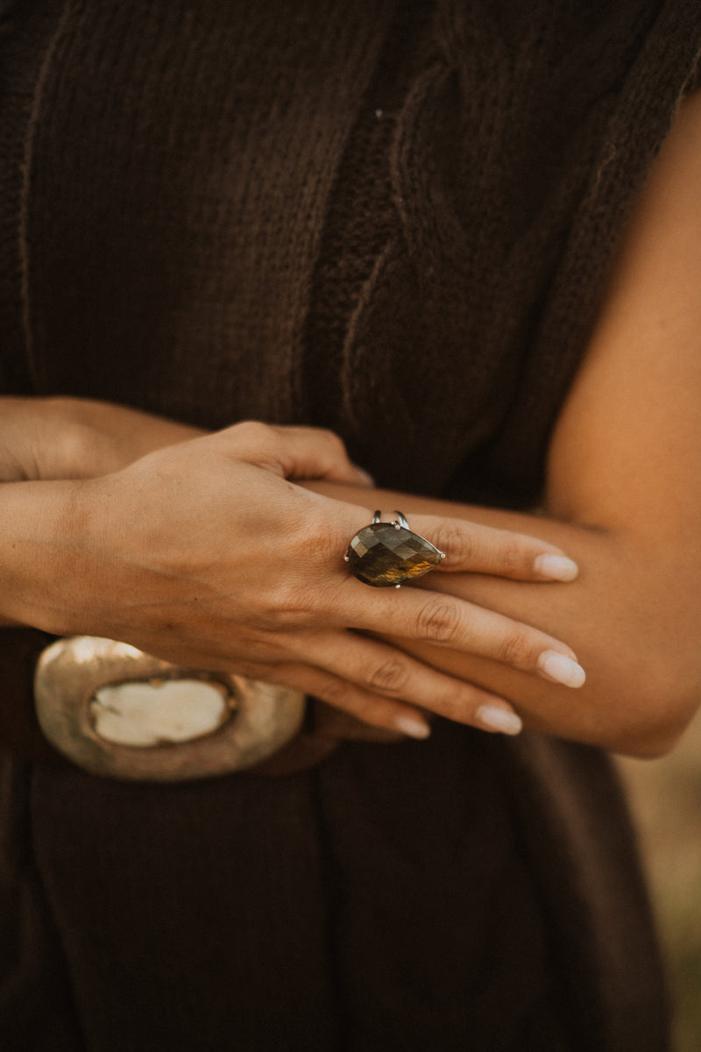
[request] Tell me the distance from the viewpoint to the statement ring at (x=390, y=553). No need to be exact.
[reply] 24 centimeters.
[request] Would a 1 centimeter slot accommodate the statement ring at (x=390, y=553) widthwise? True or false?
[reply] False.
